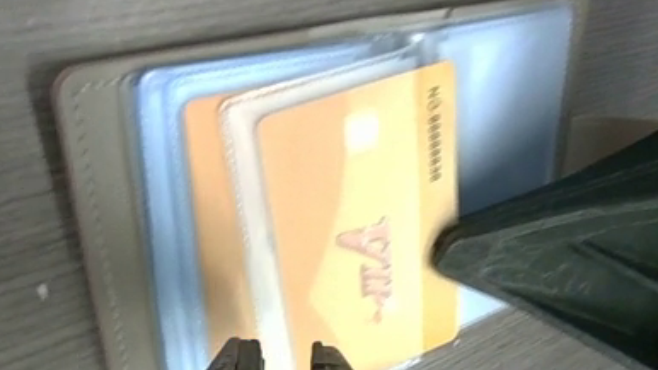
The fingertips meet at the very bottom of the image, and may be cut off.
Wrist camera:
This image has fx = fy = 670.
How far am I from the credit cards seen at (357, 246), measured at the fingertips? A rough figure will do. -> Roughly 4 cm.
